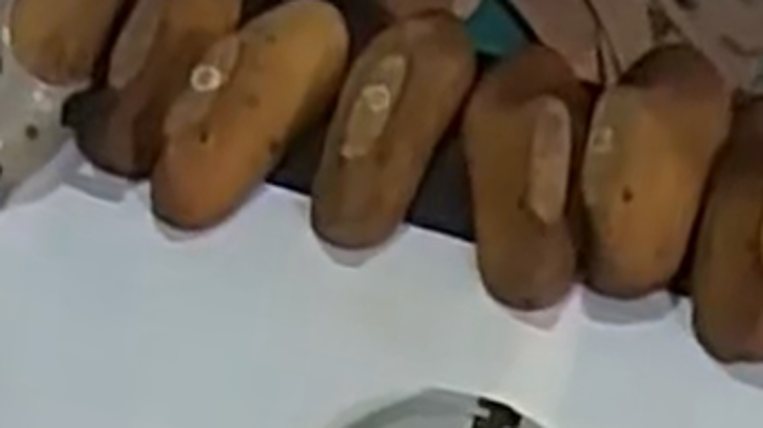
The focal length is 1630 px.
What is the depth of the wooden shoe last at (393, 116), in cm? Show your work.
Edge pixels: (444, 11), (325, 242)
True size ≈ 11.0 cm
Size in the image = √((444 − 325)² + (242 − 11)²) = 260 px
Distance = focal length × true size ÷ size in the image = 1630 × 11.0 ÷ 260 = 69.0 cm
